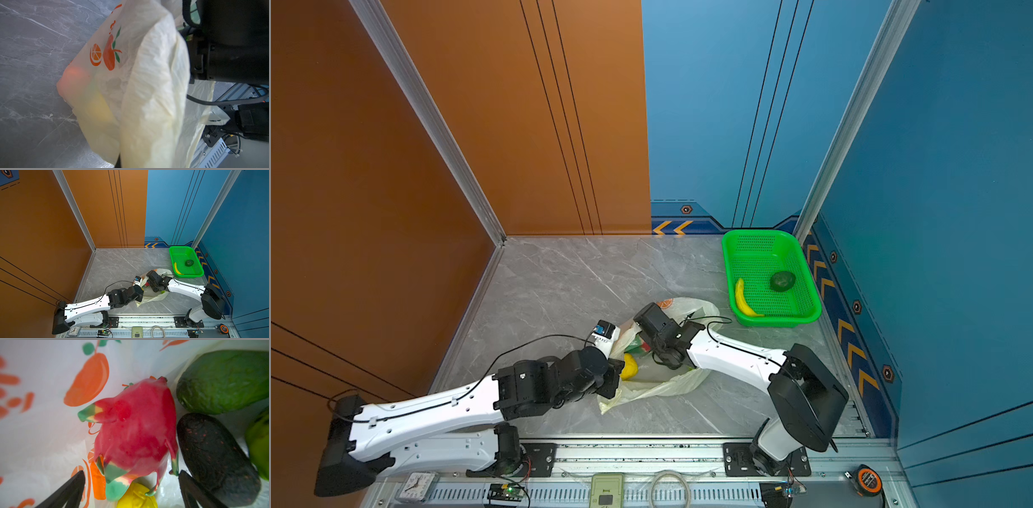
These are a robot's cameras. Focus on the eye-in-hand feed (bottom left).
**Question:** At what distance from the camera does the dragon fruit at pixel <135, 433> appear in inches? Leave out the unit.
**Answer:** 3.3

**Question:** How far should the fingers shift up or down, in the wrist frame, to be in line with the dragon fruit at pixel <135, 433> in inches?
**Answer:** 1.6 up

